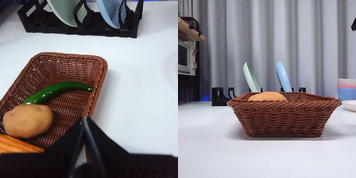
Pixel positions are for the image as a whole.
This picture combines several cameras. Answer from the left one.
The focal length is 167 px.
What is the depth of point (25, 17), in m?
0.62
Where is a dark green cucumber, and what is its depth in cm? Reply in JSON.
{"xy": [55, 92], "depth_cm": 37.6}
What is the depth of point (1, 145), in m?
0.29
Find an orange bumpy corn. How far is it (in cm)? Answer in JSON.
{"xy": [11, 145], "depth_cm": 29.1}
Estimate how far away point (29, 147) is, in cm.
29.0
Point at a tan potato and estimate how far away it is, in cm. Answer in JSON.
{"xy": [28, 120], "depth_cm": 29.9}
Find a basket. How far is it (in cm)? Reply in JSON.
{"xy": [89, 65], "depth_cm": 39.6}
